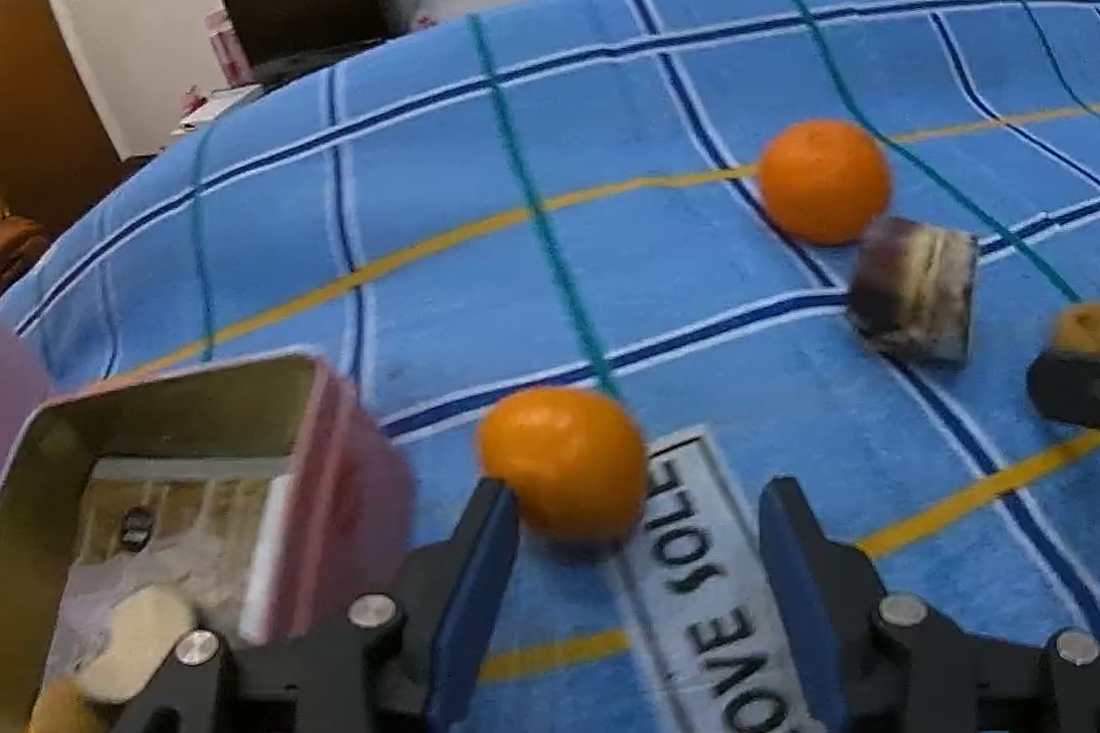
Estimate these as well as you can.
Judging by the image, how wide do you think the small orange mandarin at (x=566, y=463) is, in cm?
3.7 cm

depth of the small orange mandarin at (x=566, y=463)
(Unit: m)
0.126 m

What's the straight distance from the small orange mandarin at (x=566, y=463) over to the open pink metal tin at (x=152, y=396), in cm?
12.8 cm

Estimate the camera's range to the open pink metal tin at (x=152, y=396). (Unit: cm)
13.8 cm

